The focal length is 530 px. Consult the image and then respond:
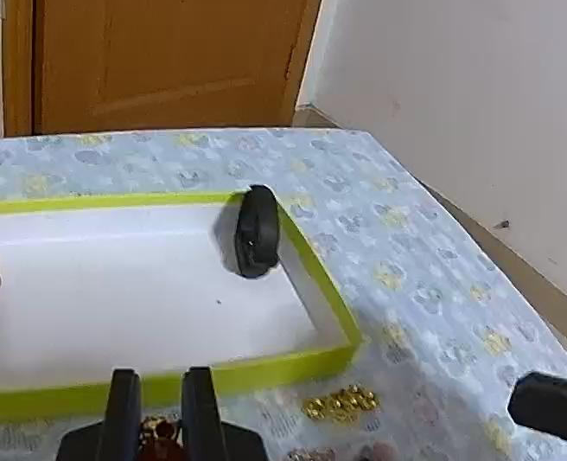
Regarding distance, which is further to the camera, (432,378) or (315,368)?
(432,378)

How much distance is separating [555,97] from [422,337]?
1.051 meters

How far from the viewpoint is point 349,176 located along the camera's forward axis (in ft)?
1.746

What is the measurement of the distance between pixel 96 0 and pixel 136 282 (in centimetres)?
82.4

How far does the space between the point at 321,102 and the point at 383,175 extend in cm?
118.6

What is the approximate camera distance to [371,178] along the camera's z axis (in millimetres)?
544

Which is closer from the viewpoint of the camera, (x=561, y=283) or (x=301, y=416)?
(x=301, y=416)

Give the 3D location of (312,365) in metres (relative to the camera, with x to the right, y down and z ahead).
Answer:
(0.019, 0.077, 0.303)

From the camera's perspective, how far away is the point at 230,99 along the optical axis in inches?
56.11

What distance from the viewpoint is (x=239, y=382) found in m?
0.284

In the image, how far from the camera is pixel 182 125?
53.02 inches

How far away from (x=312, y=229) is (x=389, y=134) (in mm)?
1172

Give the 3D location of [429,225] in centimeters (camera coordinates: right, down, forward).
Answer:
(14.2, -0.5, 50.2)

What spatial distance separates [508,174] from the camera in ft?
4.320

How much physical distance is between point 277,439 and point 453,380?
0.468 feet

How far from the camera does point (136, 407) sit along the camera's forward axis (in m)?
0.099

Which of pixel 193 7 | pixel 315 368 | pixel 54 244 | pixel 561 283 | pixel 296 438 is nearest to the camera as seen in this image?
pixel 296 438

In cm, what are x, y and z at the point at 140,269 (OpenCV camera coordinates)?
(-9.6, 2.6, 34.9)

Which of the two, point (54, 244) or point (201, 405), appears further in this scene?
point (54, 244)

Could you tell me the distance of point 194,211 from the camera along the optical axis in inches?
15.27

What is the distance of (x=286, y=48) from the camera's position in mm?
1474

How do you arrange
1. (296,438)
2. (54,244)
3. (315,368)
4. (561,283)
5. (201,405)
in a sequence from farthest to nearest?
(561,283) → (54,244) → (315,368) → (296,438) → (201,405)

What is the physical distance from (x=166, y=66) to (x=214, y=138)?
2.466 feet
